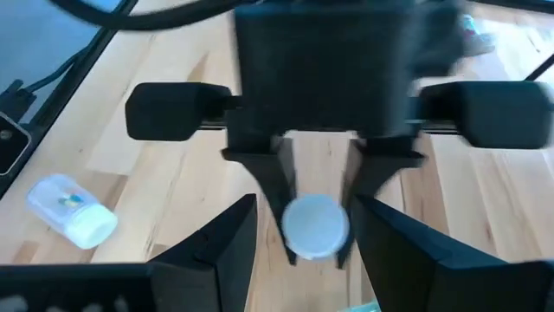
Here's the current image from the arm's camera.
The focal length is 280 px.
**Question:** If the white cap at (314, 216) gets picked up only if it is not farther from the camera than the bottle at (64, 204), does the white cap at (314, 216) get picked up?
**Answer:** yes

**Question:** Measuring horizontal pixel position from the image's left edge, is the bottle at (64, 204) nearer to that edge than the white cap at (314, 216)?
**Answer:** yes

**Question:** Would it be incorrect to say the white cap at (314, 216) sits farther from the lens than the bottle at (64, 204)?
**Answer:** yes

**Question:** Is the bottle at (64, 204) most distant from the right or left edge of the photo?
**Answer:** right

